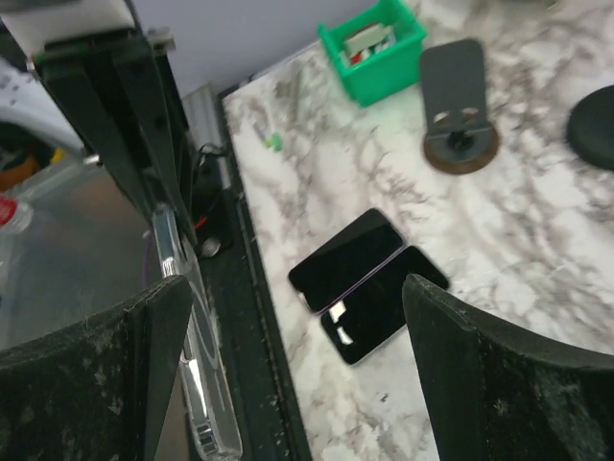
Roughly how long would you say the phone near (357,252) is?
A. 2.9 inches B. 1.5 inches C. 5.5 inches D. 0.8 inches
C
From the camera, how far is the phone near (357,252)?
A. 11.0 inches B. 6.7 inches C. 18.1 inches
C
